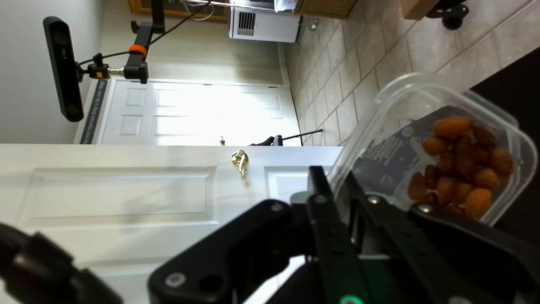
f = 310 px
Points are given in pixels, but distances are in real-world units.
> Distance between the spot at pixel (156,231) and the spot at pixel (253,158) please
Around 0.46 metres.
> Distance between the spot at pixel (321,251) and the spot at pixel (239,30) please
Around 3.75 metres.
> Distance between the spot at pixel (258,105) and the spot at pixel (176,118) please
Around 1.01 metres.
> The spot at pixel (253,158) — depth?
Around 1.28 metres.
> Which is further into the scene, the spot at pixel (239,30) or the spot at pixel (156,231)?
The spot at pixel (239,30) is more distant.
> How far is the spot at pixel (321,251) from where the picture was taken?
0.09 metres or so.
